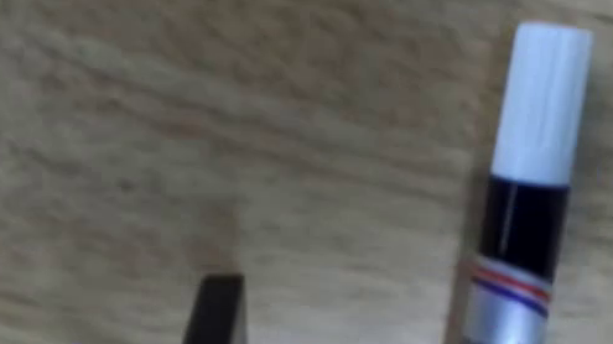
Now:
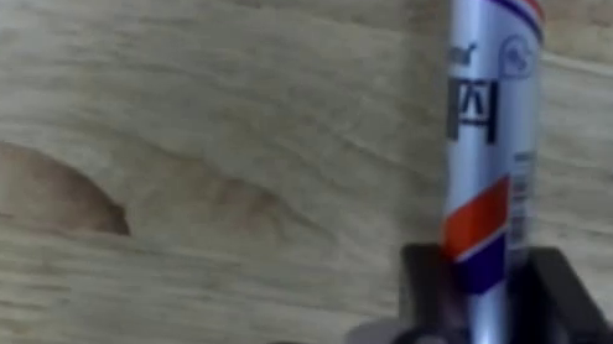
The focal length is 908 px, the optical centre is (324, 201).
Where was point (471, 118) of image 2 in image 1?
moved
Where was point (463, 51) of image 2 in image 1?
moved
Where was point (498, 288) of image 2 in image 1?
moved
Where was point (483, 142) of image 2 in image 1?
moved
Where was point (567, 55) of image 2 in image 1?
out of view
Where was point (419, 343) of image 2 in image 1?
on the gripper
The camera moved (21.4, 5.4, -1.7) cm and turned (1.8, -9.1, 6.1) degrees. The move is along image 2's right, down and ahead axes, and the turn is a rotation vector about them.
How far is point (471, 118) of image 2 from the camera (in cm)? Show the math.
Same point in image 1: it moved, so can't triangulate
Depth by eye ≈ 15.7 cm
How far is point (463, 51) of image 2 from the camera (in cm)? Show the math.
Same point in image 1: it moved, so can't triangulate
Depth by eye ≈ 15.7 cm
